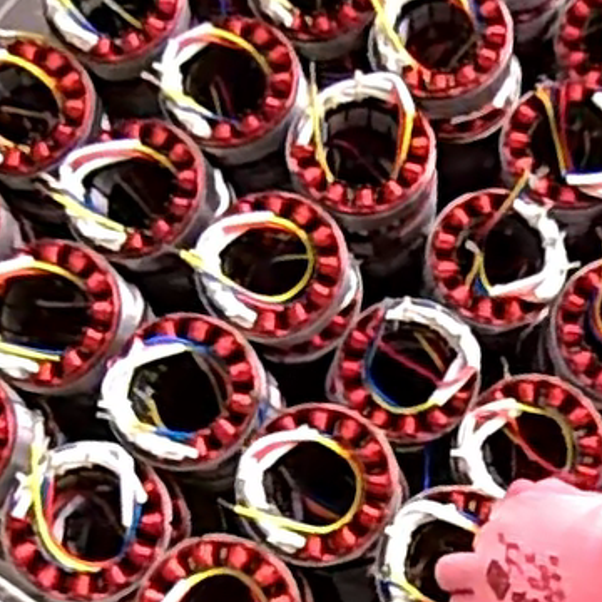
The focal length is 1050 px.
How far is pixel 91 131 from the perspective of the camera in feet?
2.118

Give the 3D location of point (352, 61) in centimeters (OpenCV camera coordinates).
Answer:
(3.4, -15.7, 70.0)

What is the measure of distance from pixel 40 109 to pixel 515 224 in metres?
0.315

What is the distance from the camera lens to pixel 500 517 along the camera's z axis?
505 millimetres

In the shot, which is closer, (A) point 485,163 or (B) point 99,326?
(B) point 99,326

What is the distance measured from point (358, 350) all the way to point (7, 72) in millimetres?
274

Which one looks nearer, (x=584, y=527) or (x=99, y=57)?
(x=584, y=527)

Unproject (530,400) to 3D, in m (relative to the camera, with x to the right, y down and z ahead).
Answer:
(0.136, 0.059, 0.612)

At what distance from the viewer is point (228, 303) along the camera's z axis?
1.986 ft

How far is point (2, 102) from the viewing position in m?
0.690

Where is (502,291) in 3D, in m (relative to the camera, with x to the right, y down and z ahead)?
(0.125, -0.006, 0.648)

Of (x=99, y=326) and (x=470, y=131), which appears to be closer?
(x=99, y=326)

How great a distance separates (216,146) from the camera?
652mm

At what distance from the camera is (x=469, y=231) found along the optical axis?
0.650m

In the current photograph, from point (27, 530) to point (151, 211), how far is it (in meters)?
0.218

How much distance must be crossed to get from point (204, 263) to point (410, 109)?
0.155 metres

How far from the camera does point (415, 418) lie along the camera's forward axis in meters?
0.630

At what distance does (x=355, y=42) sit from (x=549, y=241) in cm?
17.6

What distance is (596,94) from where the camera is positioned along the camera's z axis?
0.674 m

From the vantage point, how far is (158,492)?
1.911 ft

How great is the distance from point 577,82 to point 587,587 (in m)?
0.352

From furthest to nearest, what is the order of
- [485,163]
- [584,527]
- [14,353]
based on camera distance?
[485,163] > [14,353] > [584,527]

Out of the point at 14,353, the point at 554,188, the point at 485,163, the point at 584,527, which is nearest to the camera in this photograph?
the point at 584,527
